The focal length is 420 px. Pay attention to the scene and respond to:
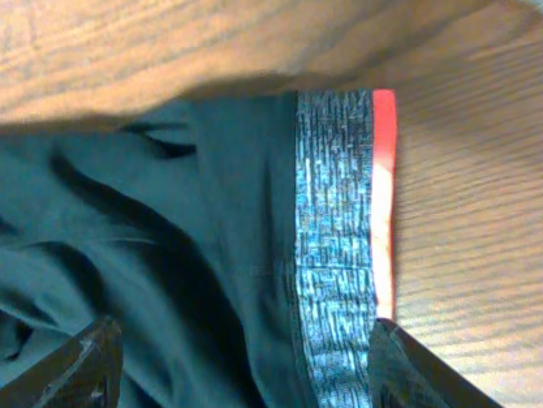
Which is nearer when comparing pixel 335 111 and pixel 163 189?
pixel 335 111

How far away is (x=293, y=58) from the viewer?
0.743 ft

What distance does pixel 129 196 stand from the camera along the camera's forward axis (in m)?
0.244

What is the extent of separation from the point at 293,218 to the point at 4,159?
0.629ft

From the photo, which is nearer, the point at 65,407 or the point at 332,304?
the point at 65,407

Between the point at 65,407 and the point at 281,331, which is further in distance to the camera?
the point at 281,331

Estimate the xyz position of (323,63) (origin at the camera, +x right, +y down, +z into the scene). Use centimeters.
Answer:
(2.7, -7.4, 22.3)

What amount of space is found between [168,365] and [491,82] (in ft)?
0.723

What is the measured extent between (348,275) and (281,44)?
0.414 ft

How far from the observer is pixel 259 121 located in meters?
0.209

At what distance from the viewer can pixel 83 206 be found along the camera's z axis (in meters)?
0.242

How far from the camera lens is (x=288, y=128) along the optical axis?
203 millimetres

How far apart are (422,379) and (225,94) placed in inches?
7.70

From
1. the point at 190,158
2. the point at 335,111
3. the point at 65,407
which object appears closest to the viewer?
the point at 65,407

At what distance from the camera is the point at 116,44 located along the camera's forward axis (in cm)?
25.1

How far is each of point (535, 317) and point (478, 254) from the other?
38 mm

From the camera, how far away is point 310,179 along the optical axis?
0.660ft

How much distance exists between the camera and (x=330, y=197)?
7.90 inches

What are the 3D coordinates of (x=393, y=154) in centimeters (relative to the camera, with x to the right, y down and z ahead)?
(5.6, -2.3, 19.7)

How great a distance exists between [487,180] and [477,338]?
76 millimetres

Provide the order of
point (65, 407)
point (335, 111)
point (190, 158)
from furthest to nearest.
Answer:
point (190, 158) → point (335, 111) → point (65, 407)

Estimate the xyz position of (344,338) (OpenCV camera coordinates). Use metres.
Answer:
(0.034, 0.064, 0.205)

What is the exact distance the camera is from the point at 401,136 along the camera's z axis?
21.5 cm
